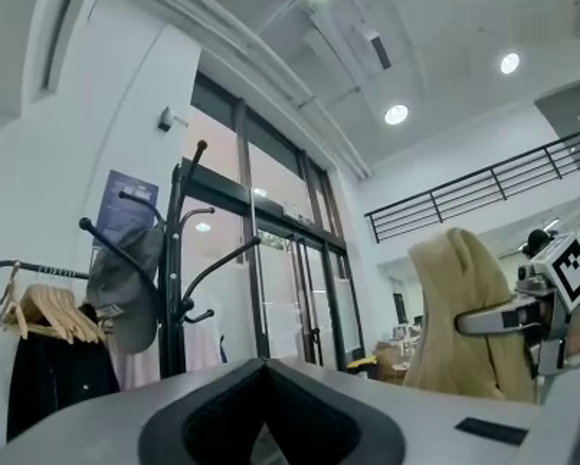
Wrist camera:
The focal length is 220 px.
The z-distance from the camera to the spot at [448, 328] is 9.3 in.
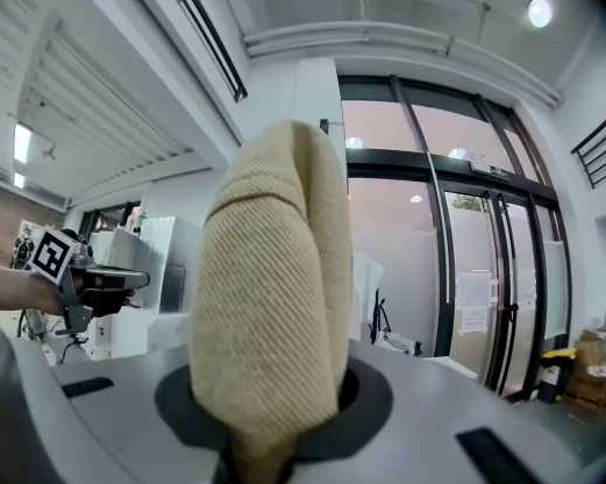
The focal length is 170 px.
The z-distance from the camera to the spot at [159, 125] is 45.0 in.
